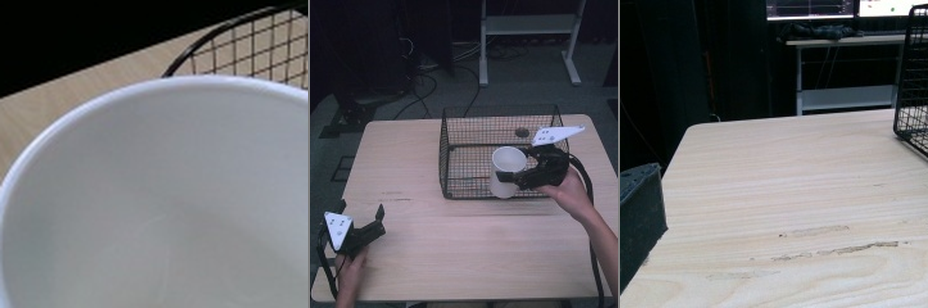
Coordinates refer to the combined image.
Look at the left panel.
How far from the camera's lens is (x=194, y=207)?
9.9cm

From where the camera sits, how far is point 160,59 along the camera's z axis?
0.581 metres

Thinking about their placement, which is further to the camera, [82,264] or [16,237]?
[82,264]

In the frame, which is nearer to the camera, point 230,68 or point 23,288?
point 23,288

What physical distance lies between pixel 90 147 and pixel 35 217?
16 mm

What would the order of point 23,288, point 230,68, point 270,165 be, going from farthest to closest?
point 230,68, point 270,165, point 23,288

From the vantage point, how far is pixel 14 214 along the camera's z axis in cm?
7.2

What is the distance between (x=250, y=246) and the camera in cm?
10.3

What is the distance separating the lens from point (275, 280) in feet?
0.337

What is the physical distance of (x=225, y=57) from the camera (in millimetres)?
571

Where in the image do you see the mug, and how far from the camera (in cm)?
(232,255), 10.6 cm

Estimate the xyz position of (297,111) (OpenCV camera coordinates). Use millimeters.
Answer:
(24, -7, 82)

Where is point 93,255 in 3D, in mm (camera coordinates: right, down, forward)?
(-12, 20, 94)

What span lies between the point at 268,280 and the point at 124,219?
0.114 feet

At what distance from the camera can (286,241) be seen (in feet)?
0.317

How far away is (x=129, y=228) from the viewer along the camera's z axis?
3.87 inches

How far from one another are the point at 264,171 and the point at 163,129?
0.021 m
